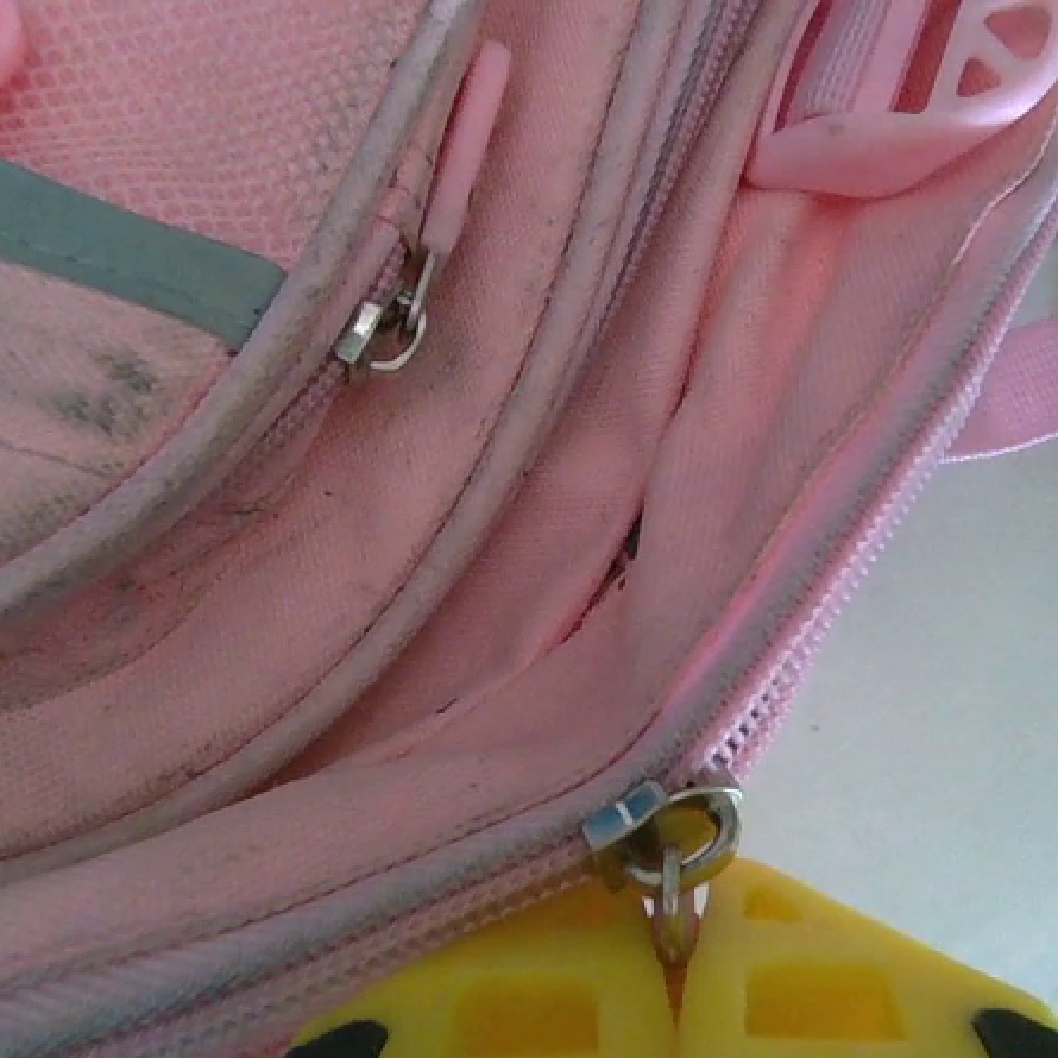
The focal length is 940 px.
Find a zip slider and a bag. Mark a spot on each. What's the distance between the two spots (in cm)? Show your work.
Zip slider: at (395, 319), depth ≈ 11.2 cm
Bag: at (429, 393), depth ≈ 11.4 cm
Difference across the image ≈ 0.9 cm
Depth difference = 11.4 - 11.2 = 0.2 cm
Distance = sqrt(difference across the image^2 + depth difference^2) = sqrt(0.9^2 + 0.2^2) = 0.9 cm
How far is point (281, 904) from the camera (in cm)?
7.7
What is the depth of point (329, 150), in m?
0.11
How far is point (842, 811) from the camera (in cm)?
16.4
